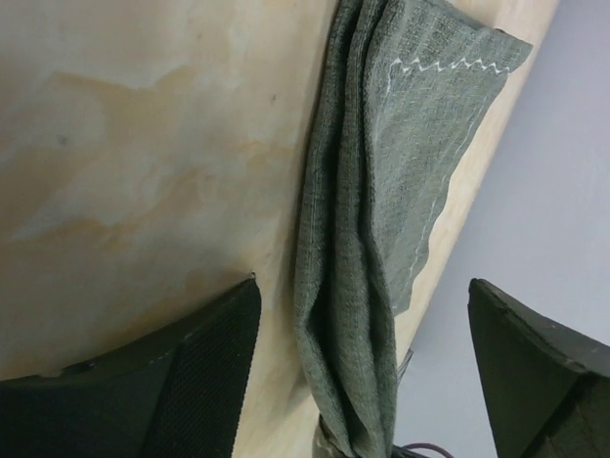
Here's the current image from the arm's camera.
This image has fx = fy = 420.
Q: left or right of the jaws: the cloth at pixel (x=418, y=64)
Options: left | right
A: right
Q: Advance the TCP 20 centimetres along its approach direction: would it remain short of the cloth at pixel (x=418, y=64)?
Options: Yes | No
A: No
